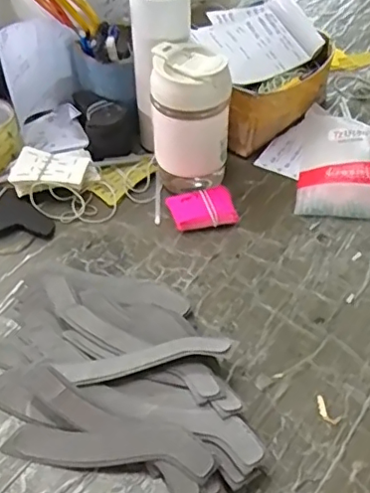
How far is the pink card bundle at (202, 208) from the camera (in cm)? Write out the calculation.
Edge pixels: (171, 217), (233, 203)
Physical size ≈ 7.0 cm
Apparent size = √((233 - 171)² + (217 - 203)²) = 64 px
Focal length ≈ 560 px
Depth = focal length × physical size / apparent size = 560 × 7.0 / 64 = 61.2 cm
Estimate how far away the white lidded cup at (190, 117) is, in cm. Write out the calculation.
Edge pixels: (188, 41), (188, 191)
Physical size ≈ 16.6 cm
Apparent size = 191 - 41 = 150 px
Depth = focal length × physical size / apparent size = 560 × 16.6 / 150 = 62.0 cm
